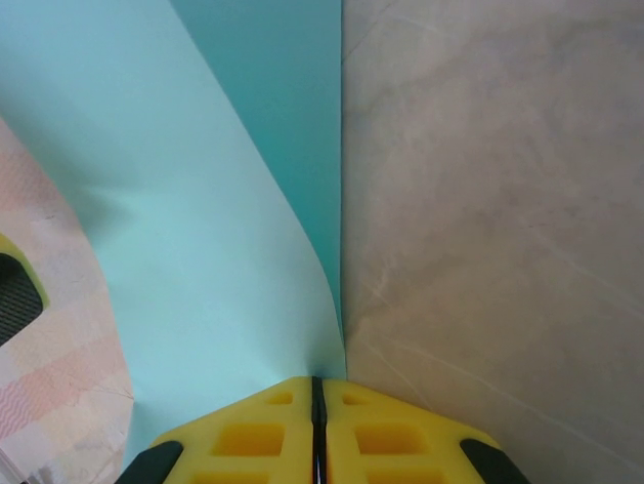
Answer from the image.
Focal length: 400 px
3D distance between the spot at x=192, y=283 and the spot at x=588, y=34 ... 9.3 cm
camera-to-spot at x=370, y=312 distance ... 7.6 cm
farther item, the spot at x=415, y=321 vs the spot at x=192, y=283 ... the spot at x=192, y=283
